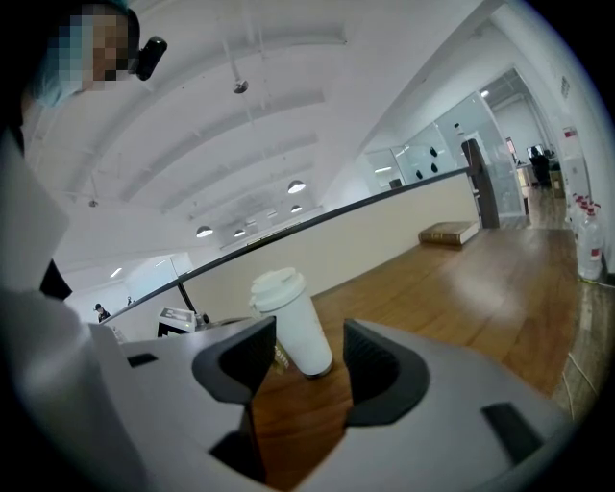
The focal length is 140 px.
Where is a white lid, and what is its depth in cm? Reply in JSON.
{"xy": [274, 289], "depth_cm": 17.6}
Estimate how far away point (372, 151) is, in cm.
312.9
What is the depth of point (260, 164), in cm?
378.0
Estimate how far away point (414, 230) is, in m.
0.592
